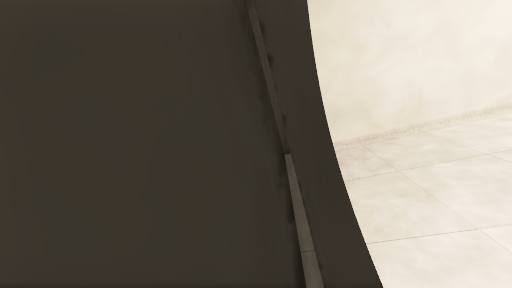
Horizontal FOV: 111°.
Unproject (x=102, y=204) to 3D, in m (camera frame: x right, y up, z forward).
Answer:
(-0.061, -0.024, 0.071)

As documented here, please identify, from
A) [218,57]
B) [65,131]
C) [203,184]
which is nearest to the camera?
[65,131]

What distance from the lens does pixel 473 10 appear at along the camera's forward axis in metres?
1.652

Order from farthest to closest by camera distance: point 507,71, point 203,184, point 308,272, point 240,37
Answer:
point 507,71
point 308,272
point 240,37
point 203,184

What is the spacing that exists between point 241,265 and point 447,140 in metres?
2.302

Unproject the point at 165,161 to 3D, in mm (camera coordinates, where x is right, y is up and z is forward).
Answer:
(-56, -11, 112)

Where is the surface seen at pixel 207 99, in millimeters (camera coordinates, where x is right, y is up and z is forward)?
(-55, 50, 203)

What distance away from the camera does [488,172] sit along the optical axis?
1.184 metres

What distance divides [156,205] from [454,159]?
6.728 ft

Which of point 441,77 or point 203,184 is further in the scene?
point 441,77

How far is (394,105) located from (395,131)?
30.8 cm

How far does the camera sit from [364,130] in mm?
2102

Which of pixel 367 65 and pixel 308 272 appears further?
pixel 367 65

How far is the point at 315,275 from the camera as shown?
897 mm

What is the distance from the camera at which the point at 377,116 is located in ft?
6.684

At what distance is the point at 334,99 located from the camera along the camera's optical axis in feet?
6.612

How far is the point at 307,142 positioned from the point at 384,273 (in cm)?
113.9

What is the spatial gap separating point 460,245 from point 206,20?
1.354 metres

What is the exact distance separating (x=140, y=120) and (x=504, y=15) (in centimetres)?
303.9

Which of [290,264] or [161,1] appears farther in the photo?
[290,264]

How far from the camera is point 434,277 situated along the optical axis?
0.759 m

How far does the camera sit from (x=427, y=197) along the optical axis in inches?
44.77

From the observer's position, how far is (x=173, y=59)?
151 mm
